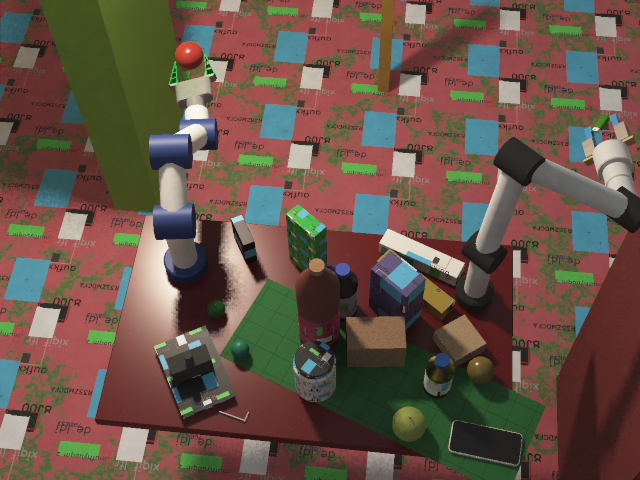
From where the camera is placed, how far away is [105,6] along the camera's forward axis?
236.1cm

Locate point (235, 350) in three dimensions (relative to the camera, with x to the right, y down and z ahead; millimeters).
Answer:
(-179, 234, 1994)

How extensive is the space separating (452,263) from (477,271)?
0.463ft

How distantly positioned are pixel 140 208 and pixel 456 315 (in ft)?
4.520

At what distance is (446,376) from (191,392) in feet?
1.731

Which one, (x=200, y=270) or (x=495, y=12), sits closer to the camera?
(x=200, y=270)

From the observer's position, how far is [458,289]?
206.3 cm

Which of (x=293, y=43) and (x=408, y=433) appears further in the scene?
(x=293, y=43)

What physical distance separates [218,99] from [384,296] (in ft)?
5.185

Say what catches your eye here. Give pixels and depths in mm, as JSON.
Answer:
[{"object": "box", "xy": [375, 341], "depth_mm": 1939}]

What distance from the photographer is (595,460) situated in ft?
7.222

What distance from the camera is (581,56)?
11.248 ft

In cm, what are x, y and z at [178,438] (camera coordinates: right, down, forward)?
(-40.4, 56.7, 269.2)

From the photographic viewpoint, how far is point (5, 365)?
9.259 feet

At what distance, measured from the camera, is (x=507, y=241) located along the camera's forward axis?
9.907 ft

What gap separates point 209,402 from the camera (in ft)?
6.393

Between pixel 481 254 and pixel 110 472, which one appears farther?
pixel 110 472

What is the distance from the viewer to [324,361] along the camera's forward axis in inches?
73.81
